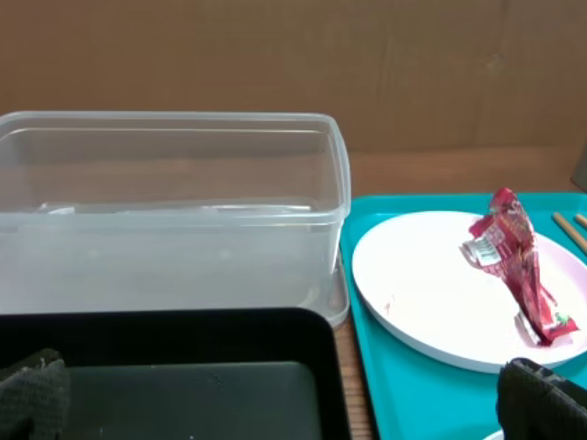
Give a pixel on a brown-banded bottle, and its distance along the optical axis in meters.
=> This photo doesn't show any brown-banded bottle.
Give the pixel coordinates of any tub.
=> (120, 203)
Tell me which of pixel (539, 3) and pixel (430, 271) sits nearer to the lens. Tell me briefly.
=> Looks like pixel (430, 271).
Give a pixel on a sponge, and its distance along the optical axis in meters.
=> I can't answer that: there isn't a sponge in the photo.
